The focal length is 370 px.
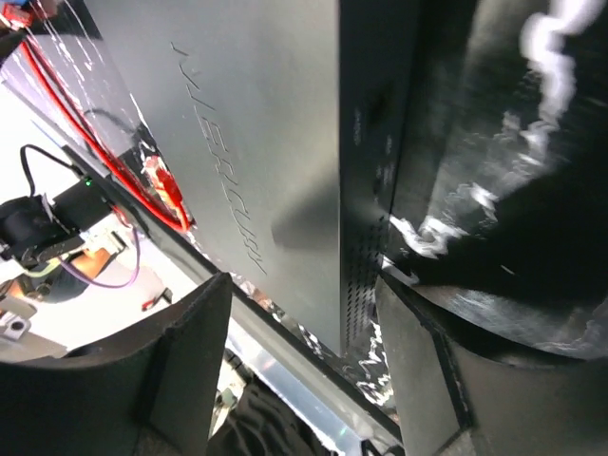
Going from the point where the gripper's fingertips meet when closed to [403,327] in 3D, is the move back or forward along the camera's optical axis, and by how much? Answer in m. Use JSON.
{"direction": "back", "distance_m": 0.040}

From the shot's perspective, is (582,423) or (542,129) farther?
(542,129)

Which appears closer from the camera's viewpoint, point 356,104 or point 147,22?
point 356,104

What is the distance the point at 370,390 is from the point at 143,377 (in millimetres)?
241

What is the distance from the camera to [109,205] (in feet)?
1.777

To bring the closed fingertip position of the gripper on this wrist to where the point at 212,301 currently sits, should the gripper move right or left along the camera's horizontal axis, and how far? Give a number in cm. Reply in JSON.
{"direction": "left", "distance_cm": 2.9}

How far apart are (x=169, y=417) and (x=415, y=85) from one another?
0.301 feet

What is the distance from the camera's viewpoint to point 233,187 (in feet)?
0.423

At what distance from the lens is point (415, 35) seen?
0.072m

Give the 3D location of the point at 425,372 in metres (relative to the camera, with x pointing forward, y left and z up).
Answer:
(0.090, -0.028, -0.034)

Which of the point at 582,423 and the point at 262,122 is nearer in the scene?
the point at 582,423

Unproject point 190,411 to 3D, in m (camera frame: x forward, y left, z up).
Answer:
(0.096, 0.030, -0.047)

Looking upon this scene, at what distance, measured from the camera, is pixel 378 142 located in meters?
0.085

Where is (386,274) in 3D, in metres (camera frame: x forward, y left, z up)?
(0.142, -0.030, -0.016)

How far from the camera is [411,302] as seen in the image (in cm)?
11.0

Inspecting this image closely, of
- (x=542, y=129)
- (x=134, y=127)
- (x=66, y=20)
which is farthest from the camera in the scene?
(x=134, y=127)

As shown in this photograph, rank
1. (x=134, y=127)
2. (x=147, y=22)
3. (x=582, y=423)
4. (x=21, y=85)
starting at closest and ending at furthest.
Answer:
(x=582, y=423) → (x=147, y=22) → (x=134, y=127) → (x=21, y=85)

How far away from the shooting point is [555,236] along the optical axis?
0.270ft

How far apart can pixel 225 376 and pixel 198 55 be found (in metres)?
1.173

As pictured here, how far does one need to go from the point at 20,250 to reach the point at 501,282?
54.3 centimetres

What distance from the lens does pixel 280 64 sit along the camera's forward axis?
0.070 metres

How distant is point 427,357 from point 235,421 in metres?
1.227

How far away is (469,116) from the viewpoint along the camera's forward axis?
7.8cm

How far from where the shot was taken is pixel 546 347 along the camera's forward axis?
0.109 metres

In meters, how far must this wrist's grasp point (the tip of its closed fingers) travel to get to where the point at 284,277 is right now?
0.011

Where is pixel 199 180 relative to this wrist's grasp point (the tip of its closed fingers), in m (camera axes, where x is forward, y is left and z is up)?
(0.001, 0.042, 0.040)

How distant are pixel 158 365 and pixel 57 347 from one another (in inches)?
53.80
